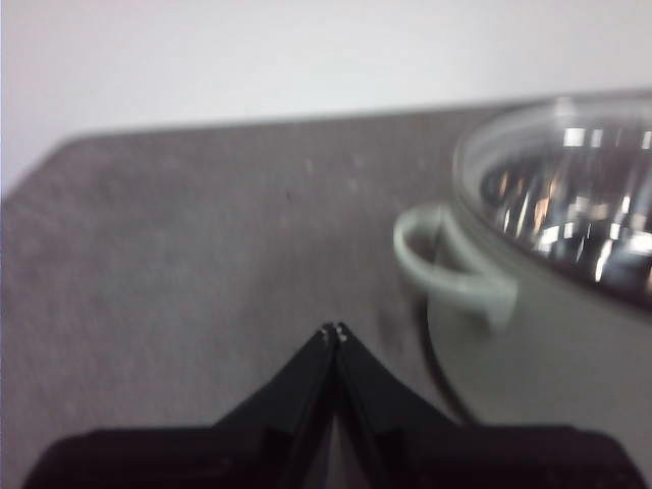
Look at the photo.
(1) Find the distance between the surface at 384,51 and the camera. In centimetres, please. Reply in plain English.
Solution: It's 73.4 cm away.
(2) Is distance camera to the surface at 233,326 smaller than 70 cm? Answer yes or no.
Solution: Yes.
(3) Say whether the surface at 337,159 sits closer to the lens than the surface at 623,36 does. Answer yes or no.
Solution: Yes.
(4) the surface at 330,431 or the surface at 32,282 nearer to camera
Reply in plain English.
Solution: The surface at 330,431, I think.
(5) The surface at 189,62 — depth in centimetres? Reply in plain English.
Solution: Around 71.3 cm.
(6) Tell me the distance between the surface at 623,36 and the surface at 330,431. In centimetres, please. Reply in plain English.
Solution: My estimate is 88.6 cm.
